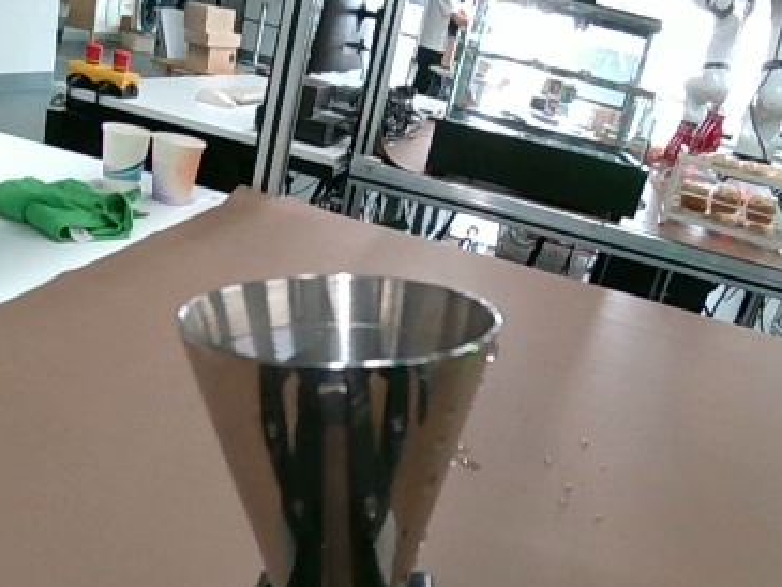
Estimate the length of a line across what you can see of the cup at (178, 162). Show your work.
Actual span: about 9.6 cm
Edge pixels: (178, 133), (178, 202)
Span in pixels = 202 - 133 = 69 px
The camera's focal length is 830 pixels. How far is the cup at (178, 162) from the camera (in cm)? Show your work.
Depth = focal length * actual span / span in pixels = 830 * 9.6 / 69 = 115.5 cm
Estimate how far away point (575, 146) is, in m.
1.891
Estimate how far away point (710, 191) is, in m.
1.983
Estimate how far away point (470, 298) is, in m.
0.135
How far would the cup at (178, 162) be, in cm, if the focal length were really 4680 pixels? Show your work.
Depth = focal length * actual span / span in pixels = 4680 * 9.6 / 69 = 651.1 cm
